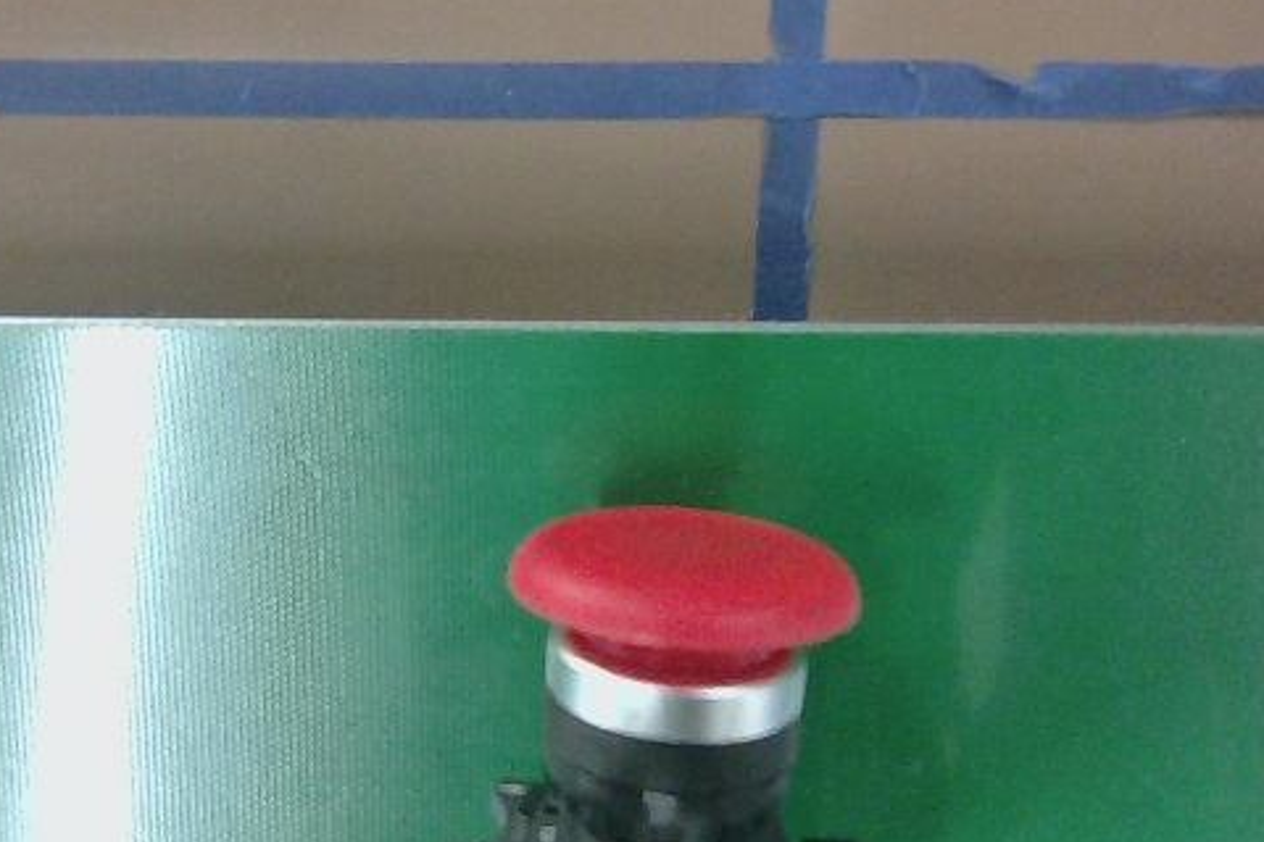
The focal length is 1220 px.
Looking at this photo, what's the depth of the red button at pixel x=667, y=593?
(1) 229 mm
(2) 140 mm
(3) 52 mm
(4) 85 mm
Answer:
2
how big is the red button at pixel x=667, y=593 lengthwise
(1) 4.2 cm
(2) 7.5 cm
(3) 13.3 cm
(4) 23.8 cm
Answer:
1
